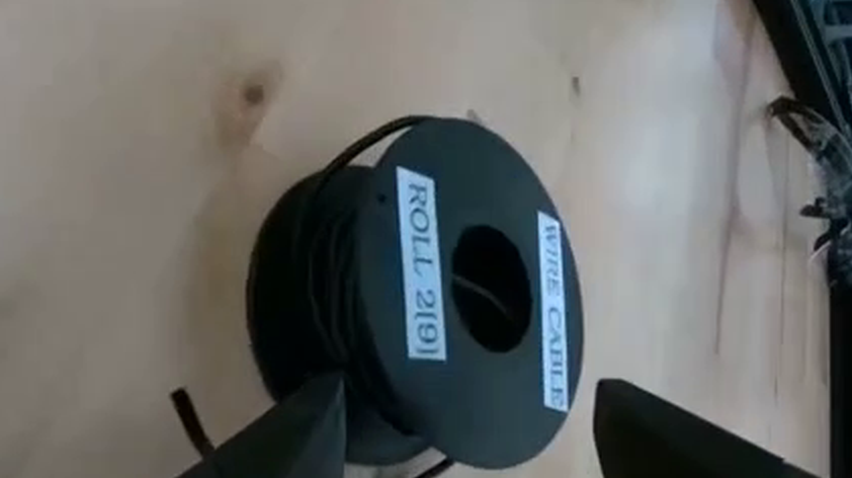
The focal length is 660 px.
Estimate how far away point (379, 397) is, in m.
0.106
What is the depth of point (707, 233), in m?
0.309
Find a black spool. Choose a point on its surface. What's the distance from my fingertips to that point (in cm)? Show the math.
Where the fingertips would meet: at (475, 402), depth ≈ 10.9 cm
Black spool: at (456, 400), depth ≈ 11.2 cm
Ahead = object depth - fingertip depth = 11.2 - 10.9 = 0.3 cm
Right of the fingertips ≈ -0.3 cm
Down from the fingertips ≈ 0.0 cm
Total distance = sqrt(ahead^2 + right^2 + down^2) = sqrt(0.3^2 + (-0.3)^2 + 0.0^2) = 0.4 cm
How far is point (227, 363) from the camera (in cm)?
11.9
